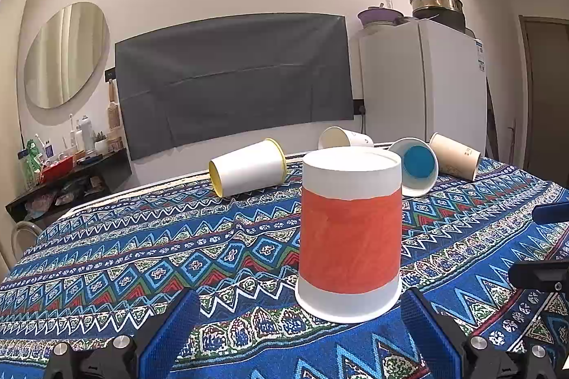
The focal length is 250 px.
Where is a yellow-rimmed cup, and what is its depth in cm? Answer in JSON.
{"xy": [247, 173], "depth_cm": 31.4}
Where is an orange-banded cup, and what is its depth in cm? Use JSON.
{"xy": [351, 234], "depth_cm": 11.9}
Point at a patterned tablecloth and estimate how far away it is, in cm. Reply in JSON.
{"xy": [137, 272], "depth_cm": 19.7}
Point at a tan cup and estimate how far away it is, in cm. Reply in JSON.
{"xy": [456, 156], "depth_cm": 33.3}
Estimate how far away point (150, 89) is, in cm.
86.4
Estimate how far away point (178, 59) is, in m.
0.849
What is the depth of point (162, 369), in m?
0.067
